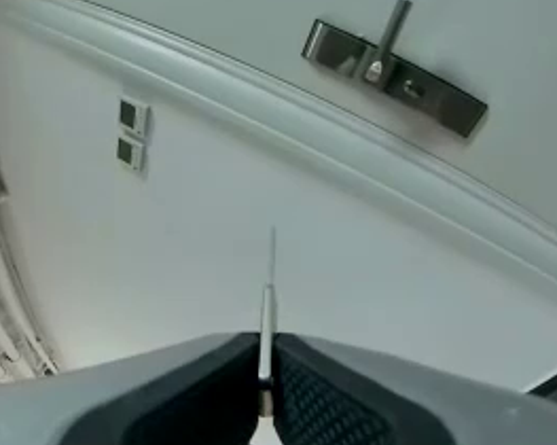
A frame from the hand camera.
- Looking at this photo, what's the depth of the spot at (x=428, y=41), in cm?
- Depth: 44.1 centimetres.
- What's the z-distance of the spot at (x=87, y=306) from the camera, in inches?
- I'd estimate 57.8 inches.
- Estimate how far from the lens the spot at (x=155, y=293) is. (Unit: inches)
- Depth: 44.8 inches.
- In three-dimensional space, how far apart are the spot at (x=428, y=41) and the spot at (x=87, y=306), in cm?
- It's about 173.6 centimetres.
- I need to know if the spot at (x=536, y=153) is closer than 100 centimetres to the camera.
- Yes
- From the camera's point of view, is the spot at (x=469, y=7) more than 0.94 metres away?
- No
